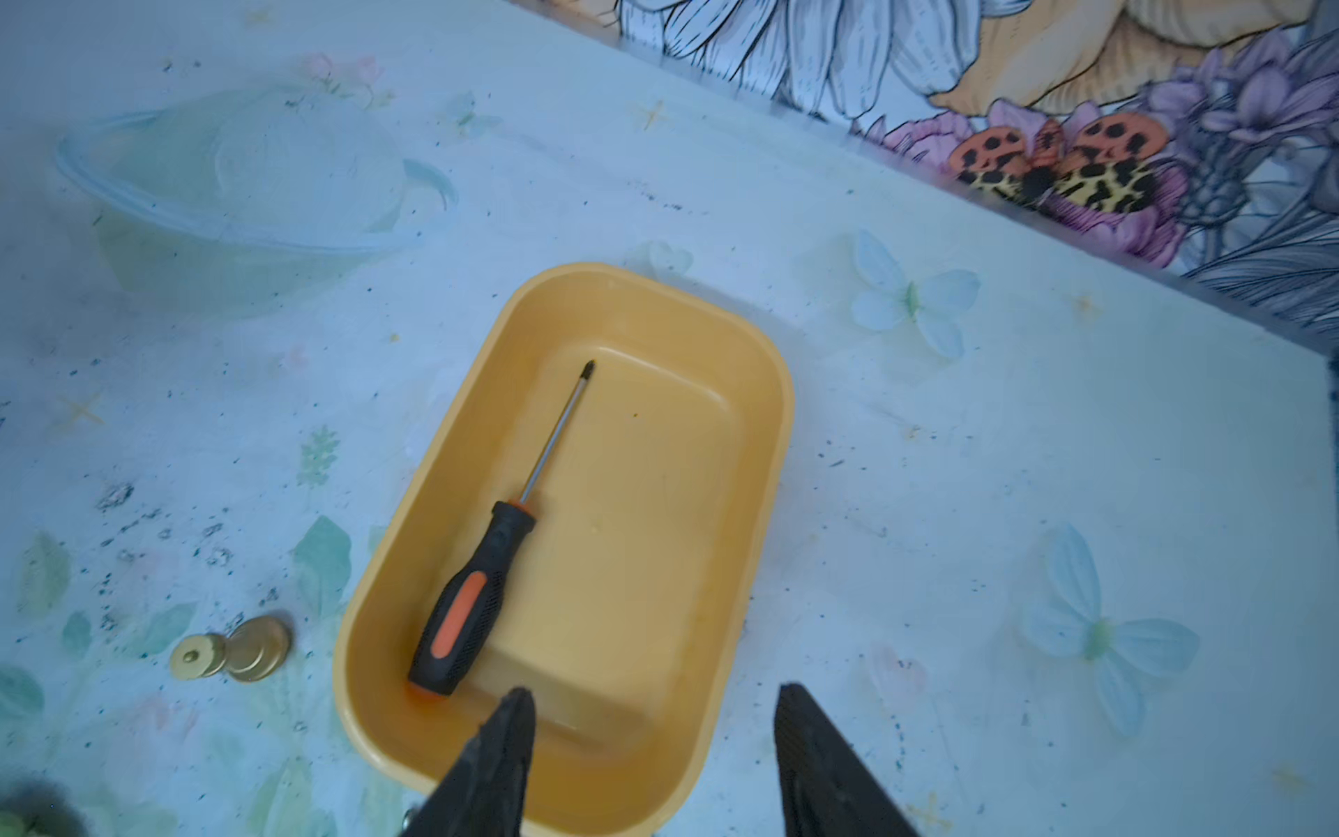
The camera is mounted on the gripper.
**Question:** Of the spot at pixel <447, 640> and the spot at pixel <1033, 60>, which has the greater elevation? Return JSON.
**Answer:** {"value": "spot at pixel <1033, 60>"}

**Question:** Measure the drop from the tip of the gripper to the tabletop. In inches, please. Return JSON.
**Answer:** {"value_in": 7.2}

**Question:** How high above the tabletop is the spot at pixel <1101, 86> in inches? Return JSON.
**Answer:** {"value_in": 2.9}

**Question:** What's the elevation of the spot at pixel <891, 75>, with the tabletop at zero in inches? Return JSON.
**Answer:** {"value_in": 1.2}

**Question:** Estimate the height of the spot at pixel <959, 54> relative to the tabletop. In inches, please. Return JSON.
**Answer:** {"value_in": 2.4}

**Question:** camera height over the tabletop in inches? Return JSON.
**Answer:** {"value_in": 11.3}

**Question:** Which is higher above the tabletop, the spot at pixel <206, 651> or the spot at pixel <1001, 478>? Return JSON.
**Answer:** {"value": "spot at pixel <206, 651>"}

